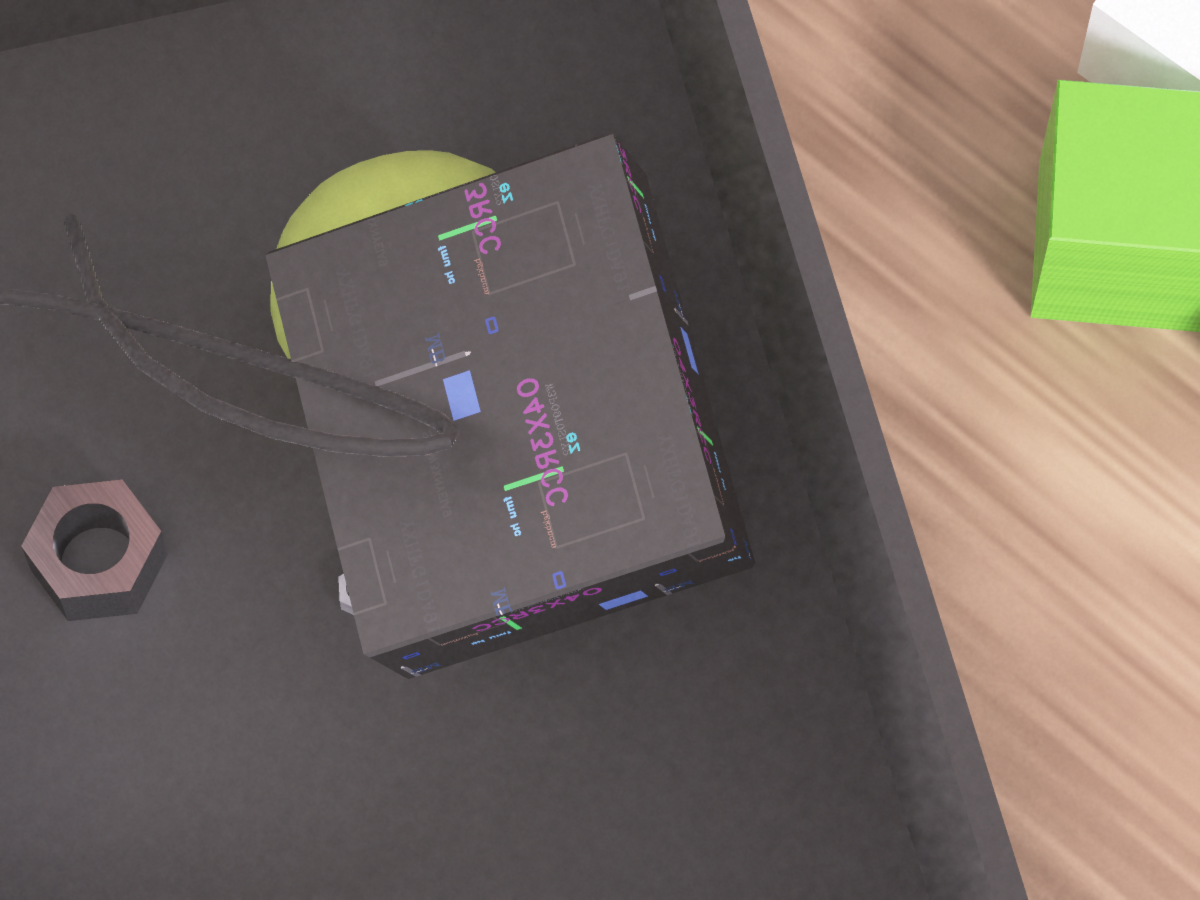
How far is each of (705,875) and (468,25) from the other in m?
0.209

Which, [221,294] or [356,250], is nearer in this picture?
[356,250]

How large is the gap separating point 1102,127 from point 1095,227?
24 millimetres

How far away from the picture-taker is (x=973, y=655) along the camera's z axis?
80.1 cm

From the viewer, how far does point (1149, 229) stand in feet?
2.617

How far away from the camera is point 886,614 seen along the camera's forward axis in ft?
2.449

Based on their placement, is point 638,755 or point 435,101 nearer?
point 638,755

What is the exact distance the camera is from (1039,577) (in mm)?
808

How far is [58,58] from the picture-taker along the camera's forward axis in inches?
33.70

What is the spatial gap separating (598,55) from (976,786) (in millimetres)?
224

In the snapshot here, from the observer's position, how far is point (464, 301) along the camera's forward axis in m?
0.734

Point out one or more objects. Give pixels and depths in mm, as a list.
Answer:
- nut (79, 517): 802 mm

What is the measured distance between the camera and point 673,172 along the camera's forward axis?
84.4 cm

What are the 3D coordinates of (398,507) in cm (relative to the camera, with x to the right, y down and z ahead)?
(-3.9, 1.1, 72.8)

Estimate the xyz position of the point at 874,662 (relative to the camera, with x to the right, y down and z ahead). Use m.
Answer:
(0.057, 0.044, 0.775)

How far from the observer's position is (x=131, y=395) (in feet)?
2.697
